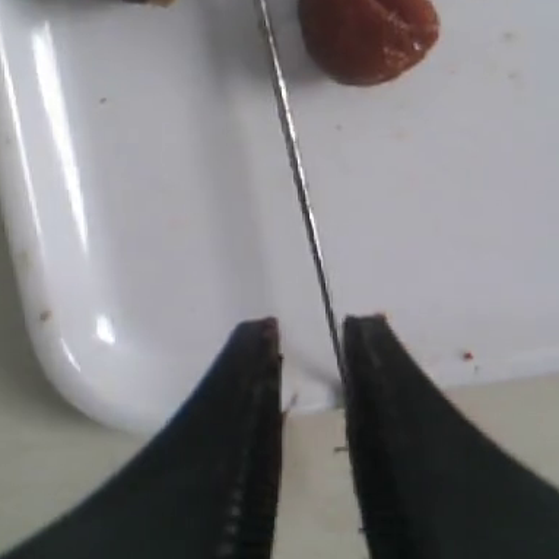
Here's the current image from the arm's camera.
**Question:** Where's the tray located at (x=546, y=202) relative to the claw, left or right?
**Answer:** Hmm, right.

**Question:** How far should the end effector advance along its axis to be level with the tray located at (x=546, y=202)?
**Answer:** About 6.3 cm, forward only.

